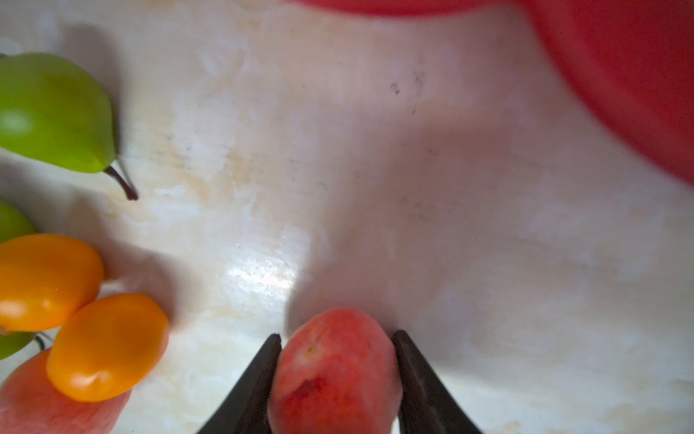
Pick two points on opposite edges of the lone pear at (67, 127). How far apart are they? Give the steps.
Physical span ≈ 2.9 cm
Opposite edges: (53, 164), (89, 75)
Span in the image = √((89 - 53)² + (164 - 75)²) = 96 px
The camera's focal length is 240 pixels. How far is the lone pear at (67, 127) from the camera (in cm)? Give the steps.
Distance = focal length × physical span / span in the image = 240 × 2.9 / 96 = 7.2 cm
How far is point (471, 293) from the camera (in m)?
0.09
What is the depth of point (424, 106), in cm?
7.9
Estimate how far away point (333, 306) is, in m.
0.10
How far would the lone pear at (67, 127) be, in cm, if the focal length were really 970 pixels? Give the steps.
Distance = focal length × physical span / span in the image = 970 × 2.9 / 96 = 29.3 cm
